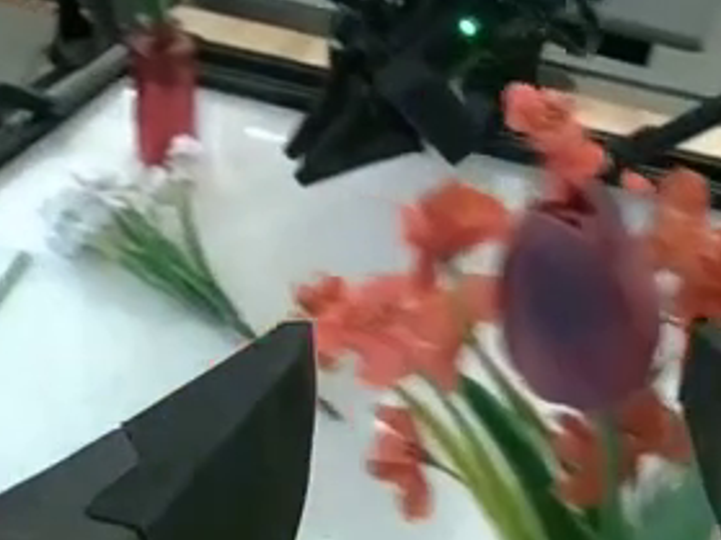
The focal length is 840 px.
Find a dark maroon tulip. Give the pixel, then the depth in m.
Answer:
(577, 298), 0.163 m

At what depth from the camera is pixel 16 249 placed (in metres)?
0.643

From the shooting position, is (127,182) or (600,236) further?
(127,182)

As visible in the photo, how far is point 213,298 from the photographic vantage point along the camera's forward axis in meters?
0.602

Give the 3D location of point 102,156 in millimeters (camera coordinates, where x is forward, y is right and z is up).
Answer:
(748, -225, 101)

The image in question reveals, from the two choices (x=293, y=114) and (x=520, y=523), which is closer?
(x=520, y=523)

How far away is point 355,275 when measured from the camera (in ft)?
2.134

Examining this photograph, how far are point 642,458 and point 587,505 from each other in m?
0.020

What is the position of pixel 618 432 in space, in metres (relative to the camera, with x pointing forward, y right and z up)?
(0.183, 0.057, -0.036)

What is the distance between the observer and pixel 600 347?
6.49 inches

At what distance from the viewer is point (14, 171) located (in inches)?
28.35

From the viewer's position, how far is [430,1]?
45.7cm

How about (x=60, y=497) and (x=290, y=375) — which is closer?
(x=60, y=497)

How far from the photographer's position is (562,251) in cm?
16.2

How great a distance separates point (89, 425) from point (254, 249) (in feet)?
0.642

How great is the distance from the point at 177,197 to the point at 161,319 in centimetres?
13.5

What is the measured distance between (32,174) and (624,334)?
650 millimetres

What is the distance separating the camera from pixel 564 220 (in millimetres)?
165
